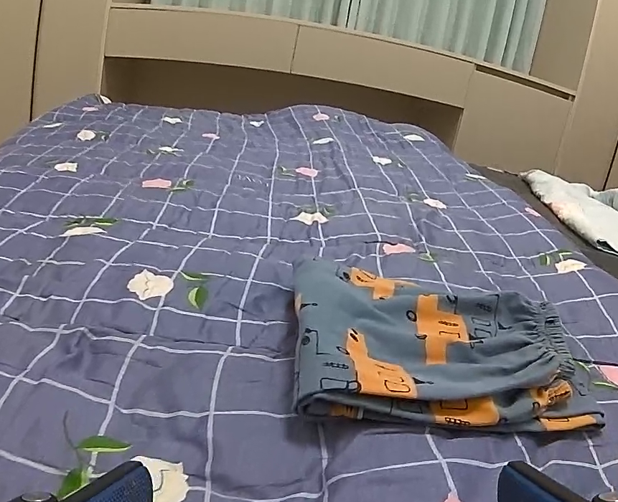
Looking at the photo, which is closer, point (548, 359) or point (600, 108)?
point (548, 359)

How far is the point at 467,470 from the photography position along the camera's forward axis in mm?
273

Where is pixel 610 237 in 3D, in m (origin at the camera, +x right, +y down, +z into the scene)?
(0.658, -0.052, 1.053)

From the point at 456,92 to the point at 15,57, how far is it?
169.0 centimetres

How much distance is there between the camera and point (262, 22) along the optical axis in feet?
5.99

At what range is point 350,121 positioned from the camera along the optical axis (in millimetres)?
1389

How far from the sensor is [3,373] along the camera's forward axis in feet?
1.01

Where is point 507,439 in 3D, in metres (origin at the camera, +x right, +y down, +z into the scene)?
(0.129, 0.119, 0.316)

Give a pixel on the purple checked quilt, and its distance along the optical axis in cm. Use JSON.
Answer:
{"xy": [32, 345], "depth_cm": 35.2}

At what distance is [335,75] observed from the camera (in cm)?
192.0

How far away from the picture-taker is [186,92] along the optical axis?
2051 millimetres

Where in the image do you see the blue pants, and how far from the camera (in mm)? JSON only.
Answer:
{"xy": [434, 348], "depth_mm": 368}

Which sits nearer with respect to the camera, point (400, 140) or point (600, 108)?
point (400, 140)

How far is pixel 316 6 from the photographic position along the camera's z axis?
2228 millimetres

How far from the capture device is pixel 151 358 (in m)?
0.37

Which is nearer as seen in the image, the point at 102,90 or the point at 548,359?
the point at 548,359

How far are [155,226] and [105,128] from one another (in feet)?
1.93

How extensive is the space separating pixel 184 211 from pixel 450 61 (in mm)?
1588

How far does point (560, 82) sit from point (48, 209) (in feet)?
7.11
